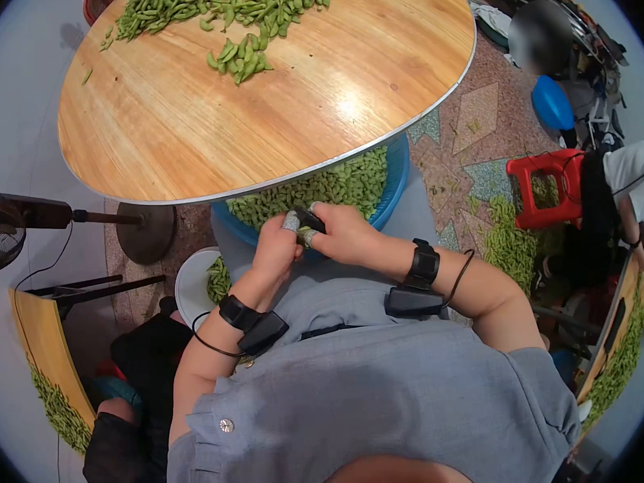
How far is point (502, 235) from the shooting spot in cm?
103.9

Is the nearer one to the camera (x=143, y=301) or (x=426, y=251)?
(x=426, y=251)

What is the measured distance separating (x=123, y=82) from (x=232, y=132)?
322mm

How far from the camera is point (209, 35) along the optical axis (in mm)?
290

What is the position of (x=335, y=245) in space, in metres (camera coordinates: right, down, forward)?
(0.017, 0.005, 0.307)

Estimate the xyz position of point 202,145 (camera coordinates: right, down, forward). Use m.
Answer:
(-0.167, -0.133, 0.298)

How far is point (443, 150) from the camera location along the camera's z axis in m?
1.036

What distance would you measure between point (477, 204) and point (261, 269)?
45.20 inches

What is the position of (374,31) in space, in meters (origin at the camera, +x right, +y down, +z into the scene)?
(0.094, -0.351, 0.295)

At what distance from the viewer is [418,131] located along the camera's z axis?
41.15 inches

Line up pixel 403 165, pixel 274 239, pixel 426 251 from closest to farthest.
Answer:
pixel 426 251 → pixel 274 239 → pixel 403 165

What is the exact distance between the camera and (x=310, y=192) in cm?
44.6

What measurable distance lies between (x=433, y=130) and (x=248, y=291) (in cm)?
116.2

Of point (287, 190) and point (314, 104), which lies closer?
point (314, 104)

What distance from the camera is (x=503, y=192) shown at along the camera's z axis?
1056mm

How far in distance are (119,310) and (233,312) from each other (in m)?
1.385

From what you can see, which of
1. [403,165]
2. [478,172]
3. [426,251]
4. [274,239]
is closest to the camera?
[426,251]

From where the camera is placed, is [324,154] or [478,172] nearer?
[324,154]

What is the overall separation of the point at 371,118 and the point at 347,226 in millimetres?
151

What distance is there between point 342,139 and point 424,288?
215mm

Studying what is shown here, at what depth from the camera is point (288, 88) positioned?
29.8cm

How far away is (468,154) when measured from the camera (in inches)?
41.16

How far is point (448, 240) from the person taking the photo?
3.467 ft
